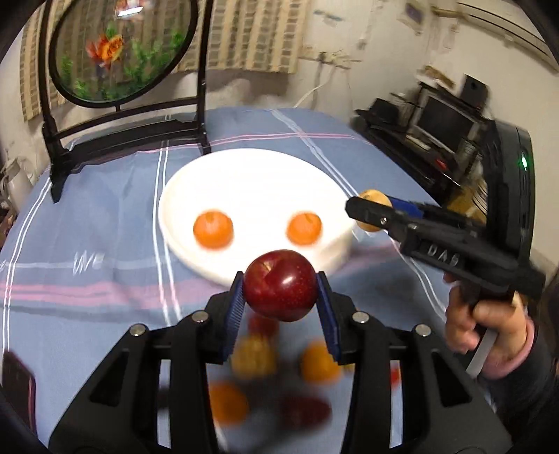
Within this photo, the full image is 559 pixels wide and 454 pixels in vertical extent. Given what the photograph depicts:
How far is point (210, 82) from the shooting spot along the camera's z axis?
83.9cm

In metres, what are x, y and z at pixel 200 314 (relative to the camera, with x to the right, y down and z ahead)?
(-0.032, 0.037, 0.076)

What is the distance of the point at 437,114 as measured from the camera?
100.7 cm

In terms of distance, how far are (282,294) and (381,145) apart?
123.8 cm

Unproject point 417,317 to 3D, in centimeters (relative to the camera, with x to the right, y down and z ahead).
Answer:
(17.4, 12.2, 21.0)

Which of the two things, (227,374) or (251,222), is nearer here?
(227,374)

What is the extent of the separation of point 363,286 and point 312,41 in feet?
3.89

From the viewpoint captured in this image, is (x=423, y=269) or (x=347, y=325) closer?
(x=347, y=325)

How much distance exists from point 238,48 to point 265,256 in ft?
3.30

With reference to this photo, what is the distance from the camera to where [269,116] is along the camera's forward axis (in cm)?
53.7

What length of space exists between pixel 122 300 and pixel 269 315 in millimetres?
171

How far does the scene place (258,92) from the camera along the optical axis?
95.9cm

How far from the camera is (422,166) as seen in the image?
2.902ft

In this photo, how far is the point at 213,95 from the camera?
89.3 centimetres

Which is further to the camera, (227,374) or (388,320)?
(388,320)

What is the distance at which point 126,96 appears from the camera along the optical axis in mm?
268

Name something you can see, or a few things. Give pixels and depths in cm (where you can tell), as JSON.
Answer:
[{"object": "white oval plate", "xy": [252, 182], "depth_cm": 33.3}, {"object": "black stand", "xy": [119, 52]}, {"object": "blue striped tablecloth", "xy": [105, 224], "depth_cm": 23.0}, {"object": "dark red apple", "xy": [280, 284], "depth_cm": 10.2}, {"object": "phone", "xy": [19, 388]}]

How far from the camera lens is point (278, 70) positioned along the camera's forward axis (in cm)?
81.0
